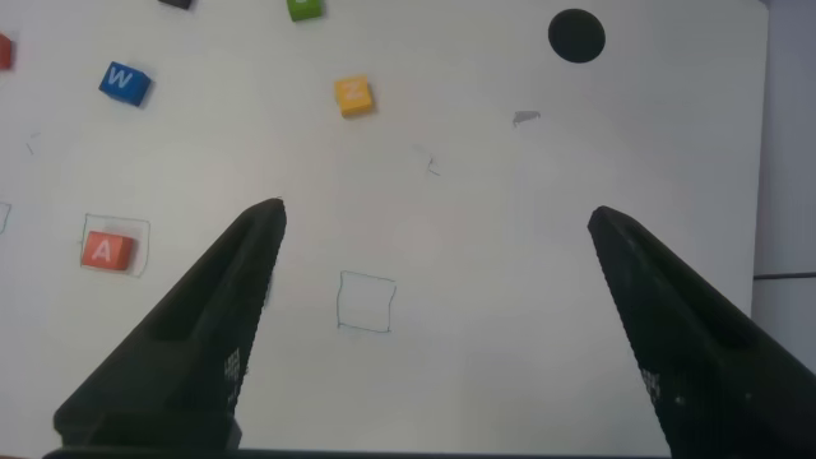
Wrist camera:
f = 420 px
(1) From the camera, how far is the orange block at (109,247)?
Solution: 34.9 cm
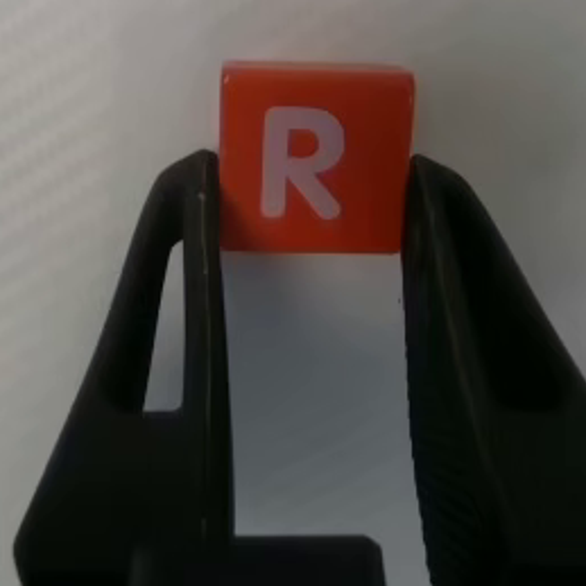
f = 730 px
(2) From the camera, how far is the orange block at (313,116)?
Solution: 11.3 cm
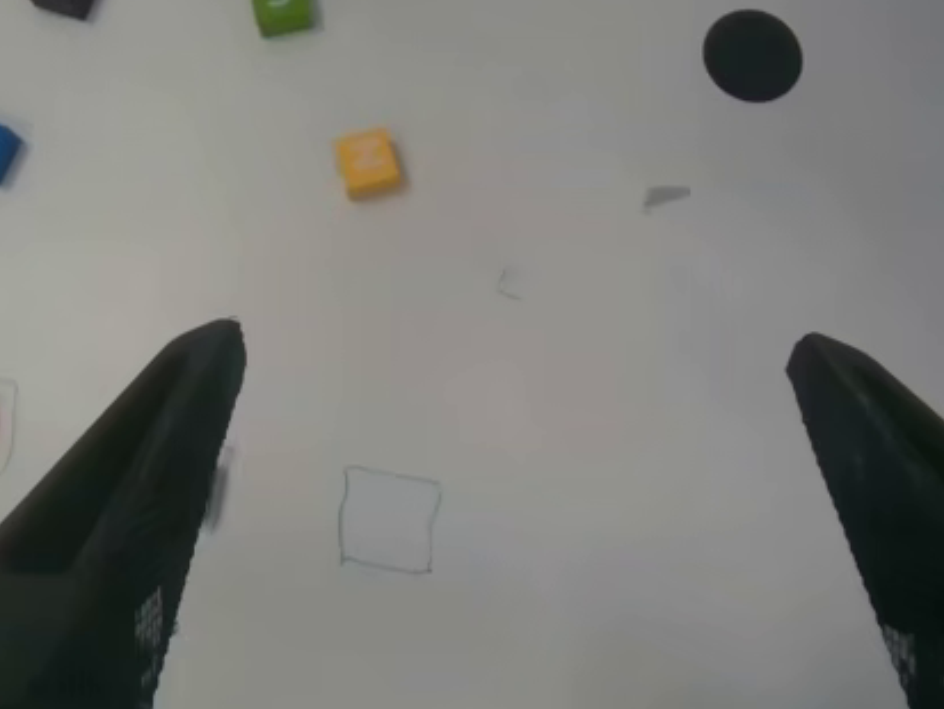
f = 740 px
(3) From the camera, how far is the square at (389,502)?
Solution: 38.2 cm
